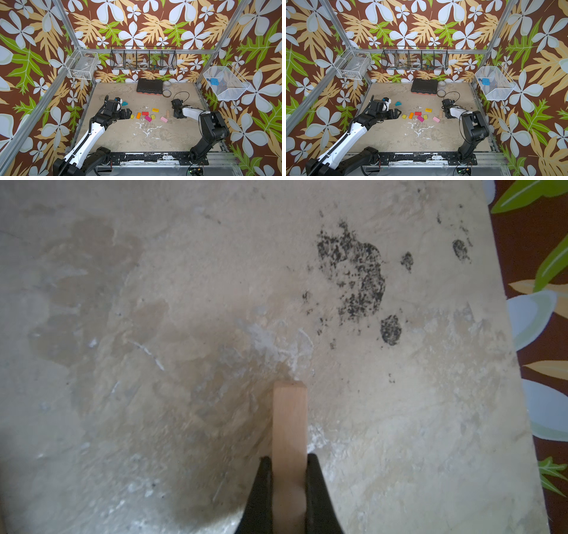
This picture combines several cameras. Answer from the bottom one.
By my estimate, the point at (318, 219) is 4.6 inches from the camera.
Comparing how far the point at (259, 363) and the point at (502, 418) are from the camera, the nearer is the point at (259, 363).
Looking through the camera, the point at (230, 442) is about 3.9 inches away.
